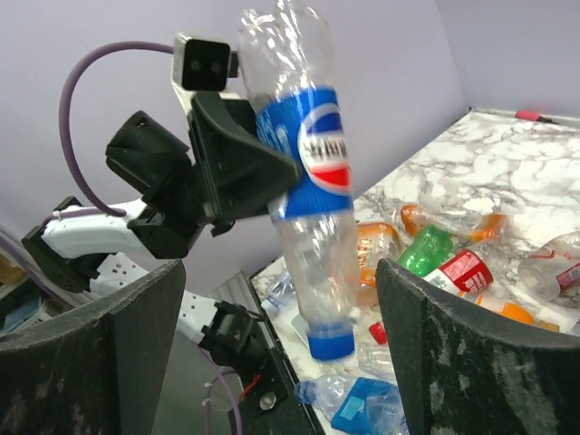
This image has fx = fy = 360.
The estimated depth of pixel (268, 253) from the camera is 91.5cm.
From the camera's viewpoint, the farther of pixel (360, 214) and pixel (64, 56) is pixel (360, 214).
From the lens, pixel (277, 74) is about 21.3cm away.
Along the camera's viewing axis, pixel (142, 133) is 32.3cm out.
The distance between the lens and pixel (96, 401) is 8.4cm.
